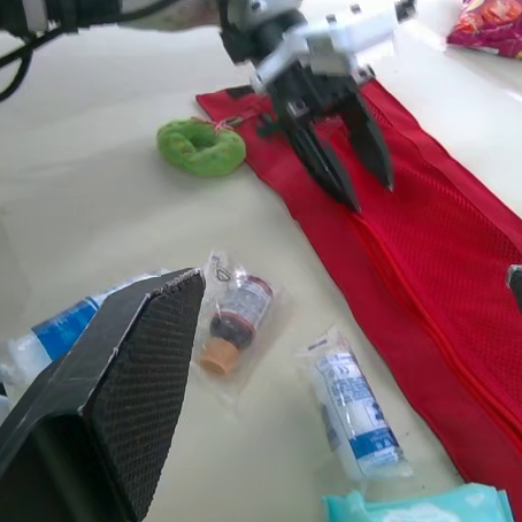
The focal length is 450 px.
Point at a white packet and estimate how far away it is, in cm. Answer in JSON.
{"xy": [366, 445], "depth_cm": 24.1}
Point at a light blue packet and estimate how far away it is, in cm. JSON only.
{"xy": [475, 508], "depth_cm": 22.3}
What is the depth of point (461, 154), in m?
0.452
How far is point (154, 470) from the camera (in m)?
0.073
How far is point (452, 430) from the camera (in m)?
0.263
